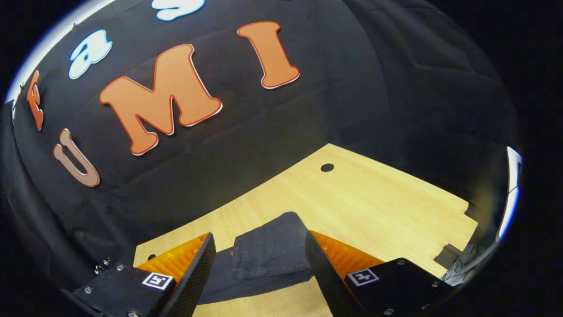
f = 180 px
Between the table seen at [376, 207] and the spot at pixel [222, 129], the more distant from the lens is the spot at pixel [222, 129].
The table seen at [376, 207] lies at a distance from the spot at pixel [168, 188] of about 706 millimetres.
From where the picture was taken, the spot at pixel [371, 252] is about 335 millimetres away.
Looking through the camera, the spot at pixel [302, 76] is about 622 millimetres away.
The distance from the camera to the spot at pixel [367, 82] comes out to 785 millimetres.
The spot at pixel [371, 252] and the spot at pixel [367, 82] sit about 870 millimetres from each other.
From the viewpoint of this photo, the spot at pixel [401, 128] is 848 millimetres away.
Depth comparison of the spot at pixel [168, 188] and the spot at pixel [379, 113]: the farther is the spot at pixel [379, 113].
